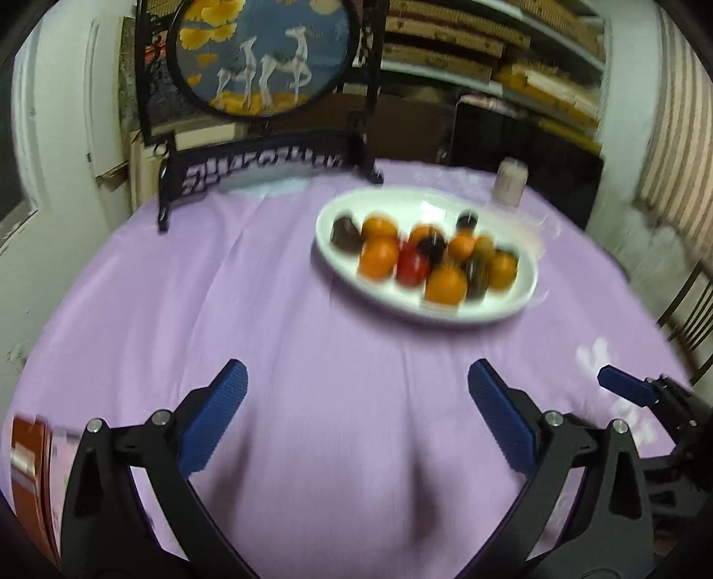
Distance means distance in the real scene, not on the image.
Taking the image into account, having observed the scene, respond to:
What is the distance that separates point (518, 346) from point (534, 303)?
8.2 cm

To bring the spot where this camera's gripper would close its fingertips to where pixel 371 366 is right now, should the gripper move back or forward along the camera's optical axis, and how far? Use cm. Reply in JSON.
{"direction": "forward", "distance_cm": 6.8}

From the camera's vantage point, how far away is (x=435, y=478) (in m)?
0.134

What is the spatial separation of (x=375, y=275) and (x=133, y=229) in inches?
15.09

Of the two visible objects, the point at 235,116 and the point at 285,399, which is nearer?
the point at 285,399

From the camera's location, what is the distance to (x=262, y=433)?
149 millimetres

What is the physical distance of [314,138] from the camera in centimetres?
42.9

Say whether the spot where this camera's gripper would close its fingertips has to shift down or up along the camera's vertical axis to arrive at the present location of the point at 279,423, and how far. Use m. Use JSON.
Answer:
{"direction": "down", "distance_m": 0.057}

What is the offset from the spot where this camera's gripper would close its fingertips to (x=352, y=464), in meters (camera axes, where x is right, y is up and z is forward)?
(-0.002, -0.077, 0.010)

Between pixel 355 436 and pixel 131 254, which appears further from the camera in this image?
pixel 131 254

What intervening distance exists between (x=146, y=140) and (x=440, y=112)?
42.56 inches

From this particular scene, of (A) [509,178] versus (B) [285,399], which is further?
(A) [509,178]

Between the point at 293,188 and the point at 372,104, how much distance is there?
0.713ft

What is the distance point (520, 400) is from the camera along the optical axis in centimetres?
7.5

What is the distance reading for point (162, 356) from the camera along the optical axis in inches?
7.03

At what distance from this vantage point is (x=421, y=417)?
0.169 meters

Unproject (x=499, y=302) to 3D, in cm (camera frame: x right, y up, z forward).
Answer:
(14.3, -2.0, 24.8)

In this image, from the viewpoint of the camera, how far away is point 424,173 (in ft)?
1.851

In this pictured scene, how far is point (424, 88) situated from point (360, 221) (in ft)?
3.413

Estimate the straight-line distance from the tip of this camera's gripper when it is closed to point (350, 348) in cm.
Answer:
8.1

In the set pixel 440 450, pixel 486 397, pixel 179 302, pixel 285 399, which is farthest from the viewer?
pixel 179 302

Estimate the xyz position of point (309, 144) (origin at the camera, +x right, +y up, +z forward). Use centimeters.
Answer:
(-8.4, 24.4, 43.4)

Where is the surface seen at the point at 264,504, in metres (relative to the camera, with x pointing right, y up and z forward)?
(-0.054, -0.129, 0.113)

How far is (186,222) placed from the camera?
34.1cm

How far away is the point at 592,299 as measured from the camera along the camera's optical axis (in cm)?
27.5

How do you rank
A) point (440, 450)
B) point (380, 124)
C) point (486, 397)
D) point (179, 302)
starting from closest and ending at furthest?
point (486, 397) < point (440, 450) < point (179, 302) < point (380, 124)

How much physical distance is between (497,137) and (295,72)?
961 mm
